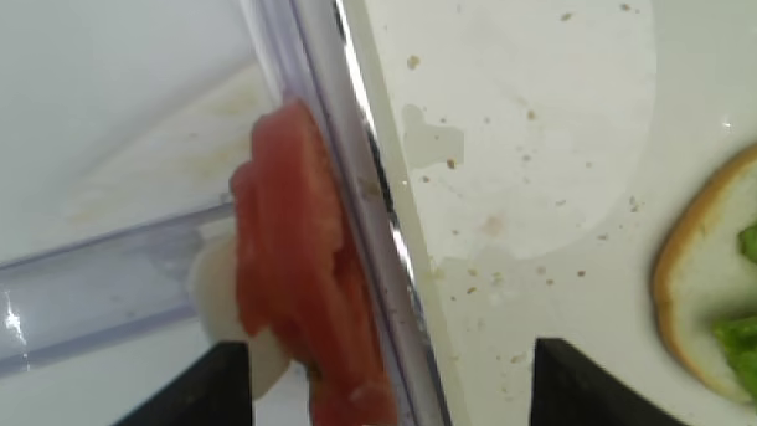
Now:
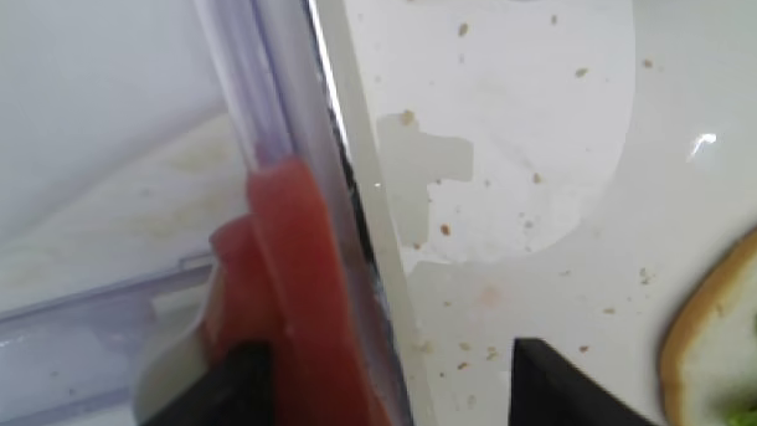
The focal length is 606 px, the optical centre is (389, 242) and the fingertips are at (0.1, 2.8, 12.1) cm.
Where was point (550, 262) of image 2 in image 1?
[547, 192]
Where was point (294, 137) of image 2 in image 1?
[318, 83]
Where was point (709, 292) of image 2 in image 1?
[692, 215]
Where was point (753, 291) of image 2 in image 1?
[733, 211]
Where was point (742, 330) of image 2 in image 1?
[725, 249]
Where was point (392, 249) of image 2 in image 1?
[405, 183]
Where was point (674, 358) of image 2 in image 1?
[663, 278]
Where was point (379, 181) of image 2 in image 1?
[391, 121]
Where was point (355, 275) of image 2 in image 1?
[373, 207]
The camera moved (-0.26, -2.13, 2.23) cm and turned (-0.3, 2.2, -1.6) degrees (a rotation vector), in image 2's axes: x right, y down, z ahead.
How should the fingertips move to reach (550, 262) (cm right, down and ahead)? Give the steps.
Match in image 1: (547, 192)
Lens distortion: small
Corrected for the turn = (547, 192) rotated by (0.3, -2.2, 1.6) degrees = (524, 193)
Parallax in y = 193 - 262 = -69 px
Pixels from centre = 193 - 242 = -49 px
Depth = (focal length * move down - pixels from centre * move ahead) / parallax = (606 * (-2.13) - (-49) * 2.23) / (-69) = (-1290.78 - (-109.27)) / (-69) = -1181.51 / (-69) = 17.1 cm
Right of the camera = (x - centre x) * depth / focal length = (550 - 389) * 17.1 / 606 = 4.5 cm
Down from the camera = (y - centre y) * depth / focal length = (262 - 242) * 17.1 / 606 = 0.6 cm
From the fingertips = (right, down, depth) - fingertips = (4.5, 0.6, 17.1) - (0.1, 2.8, 12.1) = (4.4, -2.2, 5.0) cm
Would the fingertips close on that exact spot? no
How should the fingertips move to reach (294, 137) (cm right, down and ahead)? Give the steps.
Match in image 1: (318, 83)
Lens distortion: small
Corrected for the turn = (318, 83) rotated by (0.3, -2.2, 1.6) degrees = (299, 77)
Parallax in y = 77 - 137 = -60 px
Pixels from centre = 77 - 242 = -165 px
Depth = (focal length * move down - pixels from centre * move ahead) / parallax = (606 * (-2.13) - (-165) * 2.23) / (-60) = (-1290.78 - (-367.95)) / (-60) = -922.83 / (-60) = 15.4 cm
Right of the camera = (x - centre x) * depth / focal length = (294 - 389) * 15.4 / 606 = -2.4 cm
Down from the camera = (y - centre y) * depth / focal length = (137 - 242) * 15.4 / 606 = -2.7 cm
From the fingertips = (right, down, depth) - fingertips = (-2.4, -2.7, 15.4) - (0.1, 2.8, 12.1) = (-2.5, -5.5, 3.3) cm
Would the fingertips close on that exact spot? no
